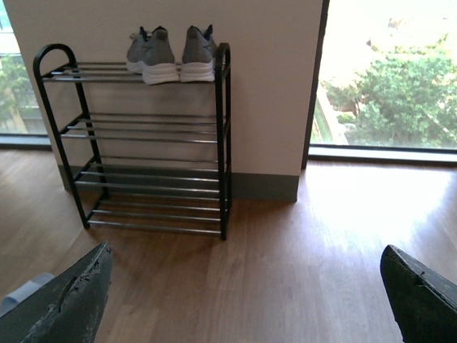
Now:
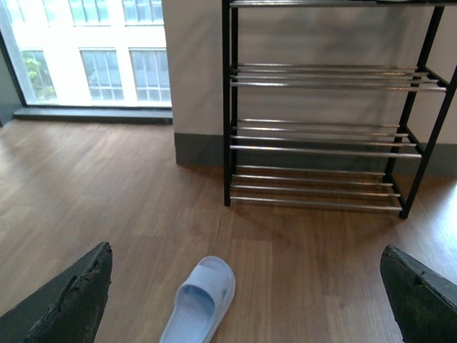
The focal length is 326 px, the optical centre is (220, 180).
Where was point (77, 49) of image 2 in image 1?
hidden
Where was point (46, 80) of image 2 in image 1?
hidden
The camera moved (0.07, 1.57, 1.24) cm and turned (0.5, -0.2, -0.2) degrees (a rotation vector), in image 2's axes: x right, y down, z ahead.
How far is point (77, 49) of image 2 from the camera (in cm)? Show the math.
Same point in image 1: hidden, so can't triangulate
Depth ≈ 151.9 cm
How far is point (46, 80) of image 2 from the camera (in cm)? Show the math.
Same point in image 1: hidden, so can't triangulate
Depth ≈ 161.4 cm
